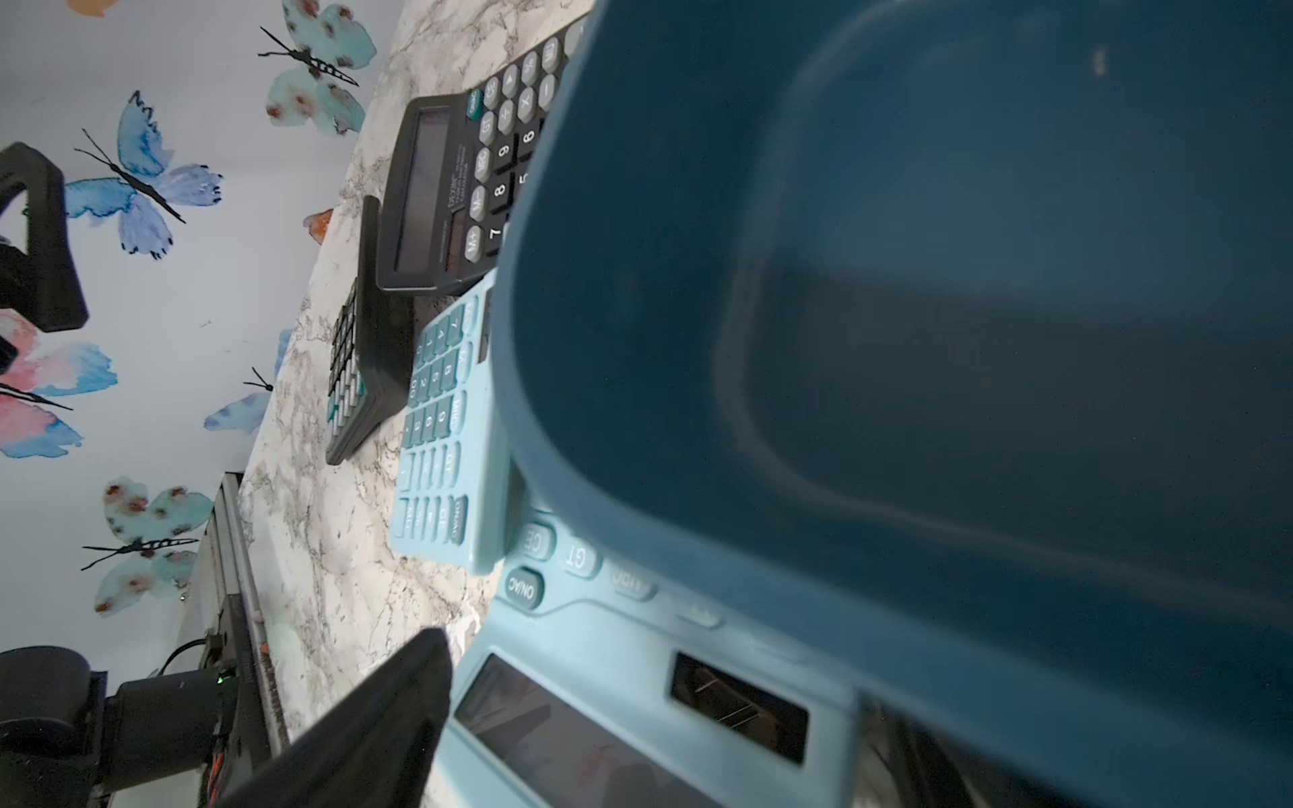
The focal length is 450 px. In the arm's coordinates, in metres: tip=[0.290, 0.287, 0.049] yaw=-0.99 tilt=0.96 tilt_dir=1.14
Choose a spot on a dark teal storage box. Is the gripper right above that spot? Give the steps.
Dark teal storage box: at (910, 314)
Spot straight below the gripper: (739, 635)
Error right in the picture ≈ 0.054 m
Error up in the picture ≈ 0.072 m
Picture right, in the arm's axes = (cos(yaw), sin(yaw)) = (cos(-0.99), sin(-0.99)) = (0.549, -0.836)
Picture up, in the arm's axes = (-sin(yaw), cos(yaw)) = (0.836, 0.549)
Move = error right · picture right + error up · picture up = 0.054 · (0.549, -0.836) + 0.072 · (0.836, 0.549) = (0.090, -0.006) m
New position = tip + move = (0.290, 0.287) + (0.090, -0.006) = (0.380, 0.281) m
Length of the move = √(0.090² + (-0.006)²) = 0.090 m
Lined up (within 0.02 m)? 0.090 ≥ 0.02, so no
